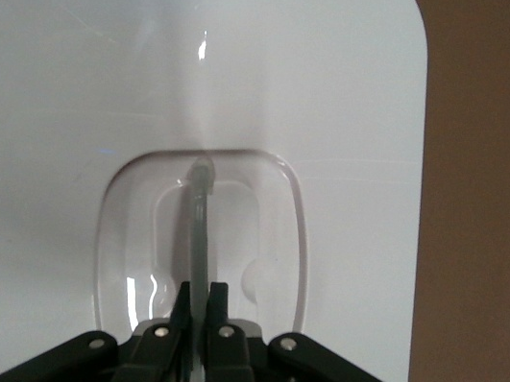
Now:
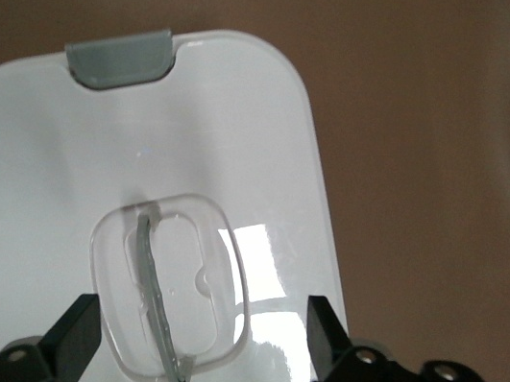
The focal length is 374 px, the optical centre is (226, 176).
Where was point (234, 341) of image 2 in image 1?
hidden
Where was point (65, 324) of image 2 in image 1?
on the gripper
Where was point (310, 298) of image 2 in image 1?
on the gripper
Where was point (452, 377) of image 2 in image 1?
on the gripper
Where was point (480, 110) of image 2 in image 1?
out of view
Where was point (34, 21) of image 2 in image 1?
out of view
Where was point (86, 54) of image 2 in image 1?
out of view
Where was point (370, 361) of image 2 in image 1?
on the gripper
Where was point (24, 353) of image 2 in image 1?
on the gripper
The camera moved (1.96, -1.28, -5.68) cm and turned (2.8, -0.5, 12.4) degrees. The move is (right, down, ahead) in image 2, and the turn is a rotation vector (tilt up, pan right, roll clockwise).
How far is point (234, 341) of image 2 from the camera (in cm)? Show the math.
Match in image 1: hidden, so can't triangulate
Depth by eye ≈ 25.5 cm
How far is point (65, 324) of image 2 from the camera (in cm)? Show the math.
Match in image 1: it moves with the camera, so can't triangulate
Depth by eye ≈ 12.6 cm
